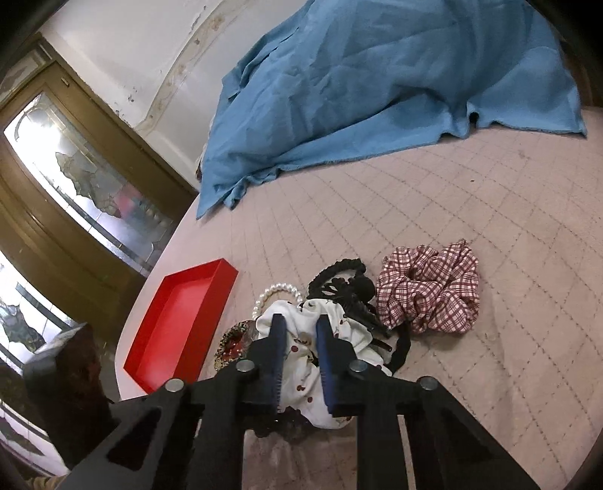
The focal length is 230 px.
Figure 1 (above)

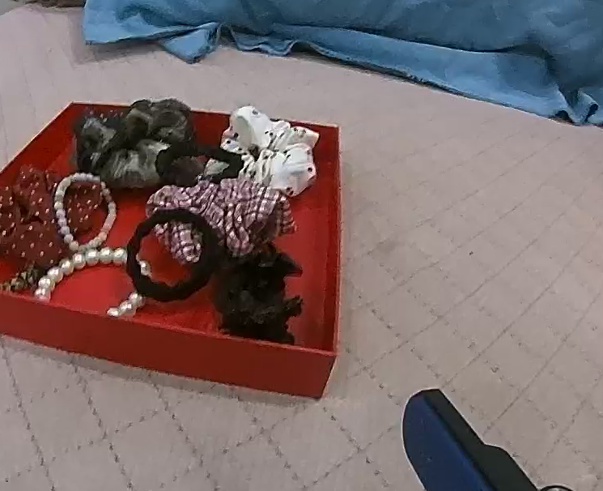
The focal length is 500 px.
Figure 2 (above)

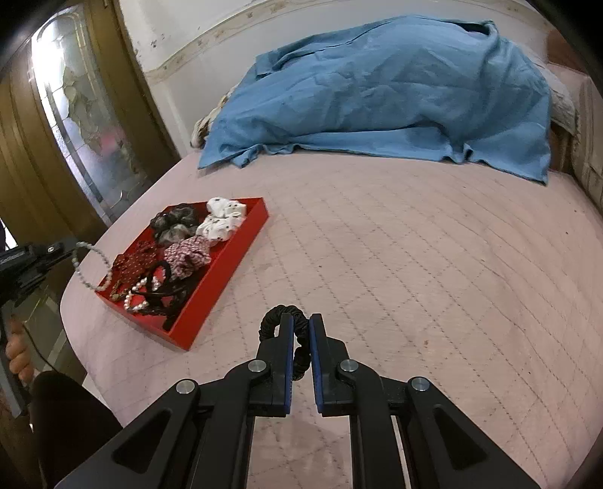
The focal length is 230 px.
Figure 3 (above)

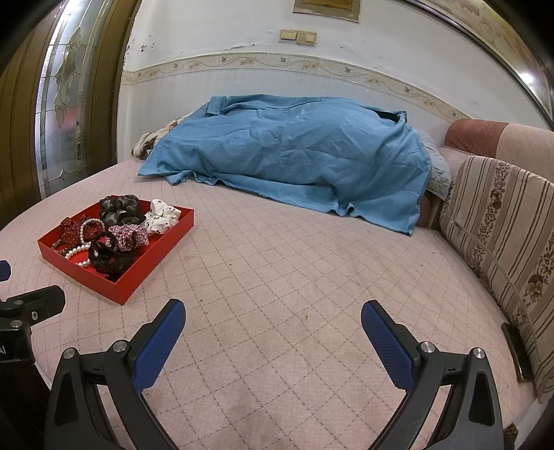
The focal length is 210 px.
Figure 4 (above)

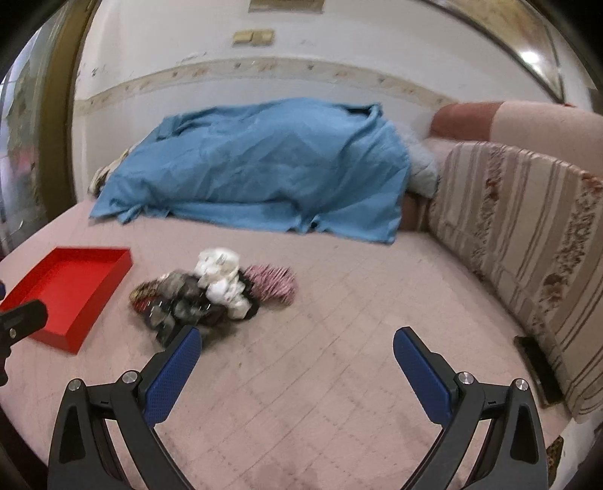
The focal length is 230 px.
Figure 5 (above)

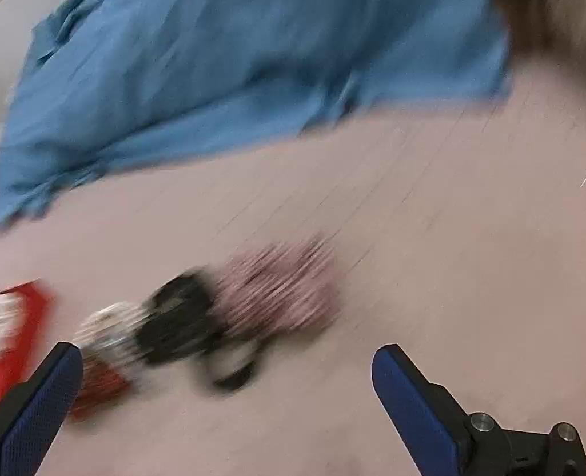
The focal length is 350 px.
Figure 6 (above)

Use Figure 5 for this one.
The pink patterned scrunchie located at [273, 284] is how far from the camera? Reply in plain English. The pink patterned scrunchie located at [273, 284] is at a depth of 330 millimetres.
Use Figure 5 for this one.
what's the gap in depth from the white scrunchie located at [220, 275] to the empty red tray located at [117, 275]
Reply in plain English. Measured from the camera, the empty red tray located at [117, 275] sits behind the white scrunchie located at [220, 275] by 57 millimetres.
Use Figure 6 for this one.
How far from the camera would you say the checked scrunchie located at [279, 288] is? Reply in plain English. The image puts the checked scrunchie located at [279, 288] at a depth of 236 millimetres.
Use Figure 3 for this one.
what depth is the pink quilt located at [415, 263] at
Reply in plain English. The camera depth at the pink quilt located at [415, 263] is 231 millimetres.
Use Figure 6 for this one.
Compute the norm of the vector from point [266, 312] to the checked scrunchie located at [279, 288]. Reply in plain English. Measured in 3D, the distance from point [266, 312] to the checked scrunchie located at [279, 288] is 19 millimetres.
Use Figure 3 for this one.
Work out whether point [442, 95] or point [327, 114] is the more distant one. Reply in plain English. Seen from the camera, of point [442, 95] and point [327, 114] the further one is point [327, 114].
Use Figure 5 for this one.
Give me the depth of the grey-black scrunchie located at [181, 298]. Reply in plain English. Measured from the camera, the grey-black scrunchie located at [181, 298] is 232 millimetres away.
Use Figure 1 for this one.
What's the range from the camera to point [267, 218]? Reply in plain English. The range from the camera to point [267, 218] is 406 millimetres.
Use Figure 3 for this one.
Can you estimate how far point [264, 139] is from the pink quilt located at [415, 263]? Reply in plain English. The segment joining the pink quilt located at [415, 263] and point [264, 139] has a length of 531 millimetres.
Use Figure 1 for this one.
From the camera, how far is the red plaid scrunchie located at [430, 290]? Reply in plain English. Along the camera's viewing axis, the red plaid scrunchie located at [430, 290] is 133 millimetres out.
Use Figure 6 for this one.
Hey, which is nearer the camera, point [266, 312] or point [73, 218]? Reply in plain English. The nearer to the camera, of point [266, 312] and point [73, 218], is point [266, 312].
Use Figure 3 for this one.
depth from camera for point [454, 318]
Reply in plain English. The camera's distance to point [454, 318] comes out to 175 millimetres.
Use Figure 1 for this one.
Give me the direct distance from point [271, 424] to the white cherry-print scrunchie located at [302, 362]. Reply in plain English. The direct distance between point [271, 424] and the white cherry-print scrunchie located at [302, 362] works out to 91 millimetres.
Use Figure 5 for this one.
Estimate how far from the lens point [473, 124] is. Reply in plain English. Point [473, 124] sits 492 millimetres from the camera.
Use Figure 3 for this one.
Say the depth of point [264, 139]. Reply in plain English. The range from the camera to point [264, 139] is 575 millimetres.
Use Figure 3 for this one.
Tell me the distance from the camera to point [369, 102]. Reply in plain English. The range from the camera to point [369, 102] is 410 millimetres.
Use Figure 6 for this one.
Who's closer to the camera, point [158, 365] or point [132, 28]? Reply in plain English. Between point [158, 365] and point [132, 28], the one that comes first in depth is point [158, 365].
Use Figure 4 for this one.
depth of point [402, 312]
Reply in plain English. The camera's distance to point [402, 312] comes out to 275 millimetres.
